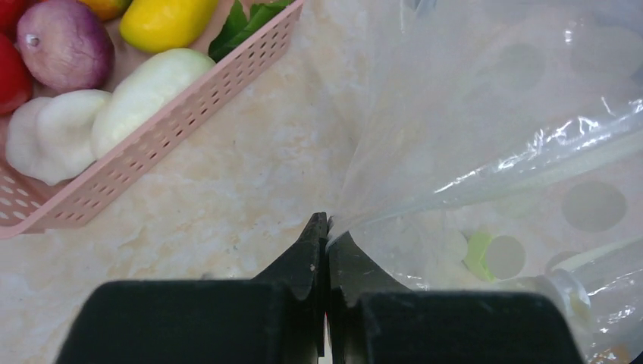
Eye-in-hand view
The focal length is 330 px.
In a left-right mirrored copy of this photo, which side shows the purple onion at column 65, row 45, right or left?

right

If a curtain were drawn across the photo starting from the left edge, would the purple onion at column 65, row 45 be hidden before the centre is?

yes

